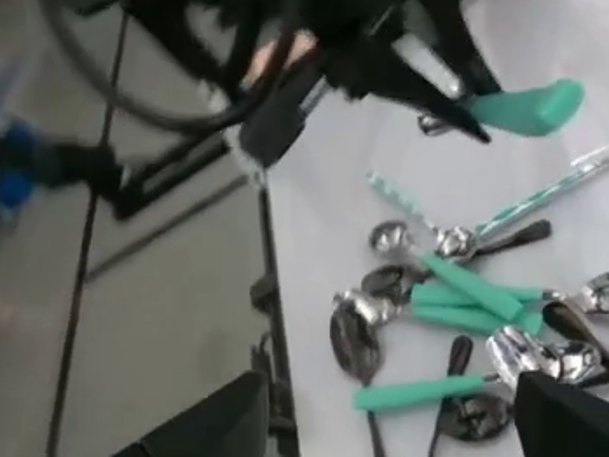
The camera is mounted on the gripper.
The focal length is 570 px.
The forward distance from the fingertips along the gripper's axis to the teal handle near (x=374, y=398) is 31 centimeters.
